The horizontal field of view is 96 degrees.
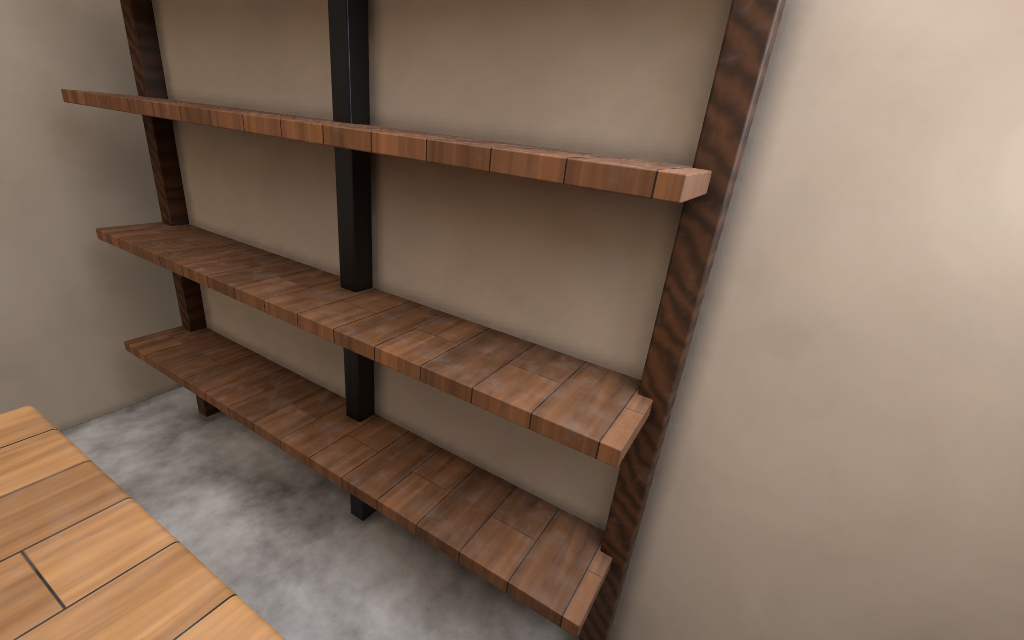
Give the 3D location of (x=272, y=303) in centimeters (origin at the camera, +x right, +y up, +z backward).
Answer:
(-55.4, 3.8, -106.5)

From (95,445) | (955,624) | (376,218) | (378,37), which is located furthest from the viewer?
(95,445)

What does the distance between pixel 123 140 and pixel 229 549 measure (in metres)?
1.45

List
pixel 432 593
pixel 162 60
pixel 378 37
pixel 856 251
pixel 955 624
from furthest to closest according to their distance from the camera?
pixel 162 60, pixel 432 593, pixel 378 37, pixel 955 624, pixel 856 251

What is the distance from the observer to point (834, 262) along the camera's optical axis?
2.257 feet

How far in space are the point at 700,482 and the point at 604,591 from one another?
35.7cm

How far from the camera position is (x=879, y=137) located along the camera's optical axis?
0.62 meters

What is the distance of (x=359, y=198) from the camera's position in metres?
1.10

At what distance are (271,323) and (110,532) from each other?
109.9cm

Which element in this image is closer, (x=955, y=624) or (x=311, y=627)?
(x=955, y=624)

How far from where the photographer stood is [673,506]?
94.7 cm

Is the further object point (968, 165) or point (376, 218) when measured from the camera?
point (376, 218)

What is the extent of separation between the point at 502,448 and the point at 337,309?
1.710ft

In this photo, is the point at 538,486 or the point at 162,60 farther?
the point at 162,60

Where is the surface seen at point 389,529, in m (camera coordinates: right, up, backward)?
(-0.390, -0.667, -1.465)

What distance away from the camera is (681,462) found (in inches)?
35.82

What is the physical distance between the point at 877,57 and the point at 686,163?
10.22 inches

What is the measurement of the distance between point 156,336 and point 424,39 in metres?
1.48

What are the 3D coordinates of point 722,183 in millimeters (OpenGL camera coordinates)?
(311, 202, -681)

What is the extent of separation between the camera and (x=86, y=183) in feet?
5.20

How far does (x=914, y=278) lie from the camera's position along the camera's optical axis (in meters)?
0.65

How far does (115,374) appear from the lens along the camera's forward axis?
182.0 cm

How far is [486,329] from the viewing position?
1049 mm
